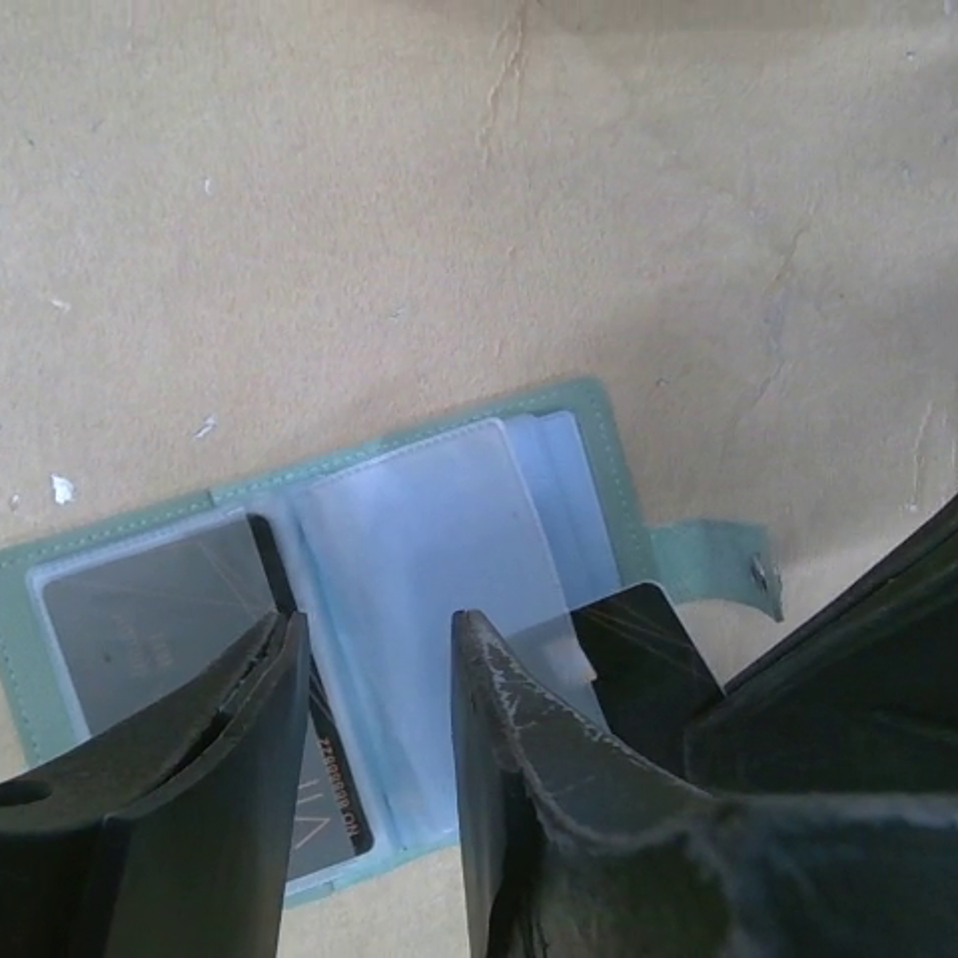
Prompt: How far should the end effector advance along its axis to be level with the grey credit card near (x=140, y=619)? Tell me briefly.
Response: 35 millimeters.

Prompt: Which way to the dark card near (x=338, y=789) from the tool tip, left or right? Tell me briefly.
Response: Confirmed: left.

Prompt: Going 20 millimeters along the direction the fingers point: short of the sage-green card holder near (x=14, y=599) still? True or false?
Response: True.

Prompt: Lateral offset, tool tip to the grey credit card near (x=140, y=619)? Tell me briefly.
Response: Something like 60 millimeters to the left.

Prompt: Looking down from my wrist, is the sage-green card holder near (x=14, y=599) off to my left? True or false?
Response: True.

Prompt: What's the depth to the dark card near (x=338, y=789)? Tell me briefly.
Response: It's 206 millimeters away.

